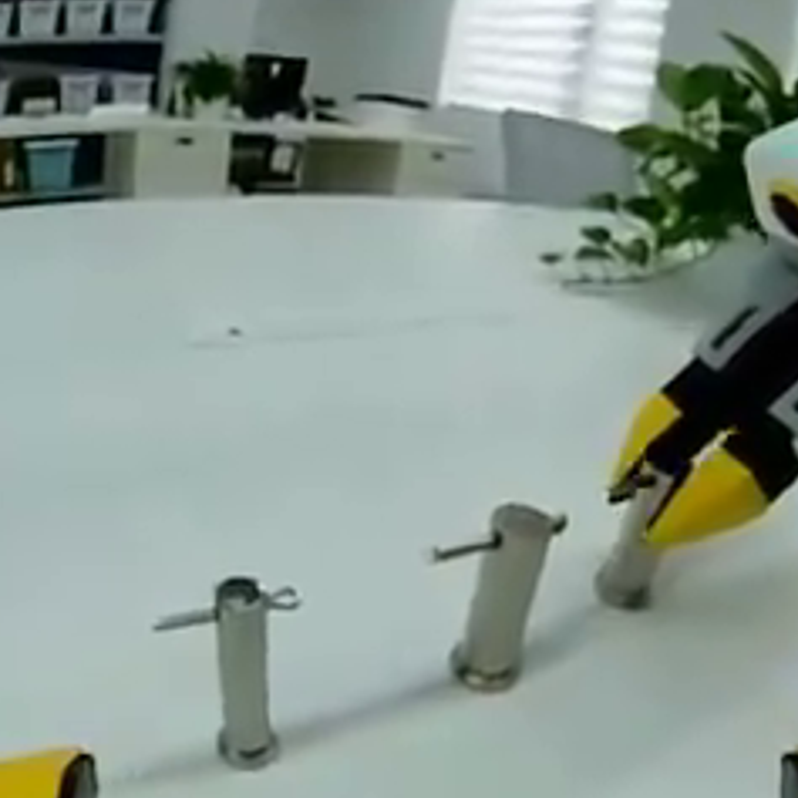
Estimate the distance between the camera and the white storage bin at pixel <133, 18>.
about 4092 millimetres
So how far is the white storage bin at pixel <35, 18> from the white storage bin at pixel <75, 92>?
about 658 millimetres
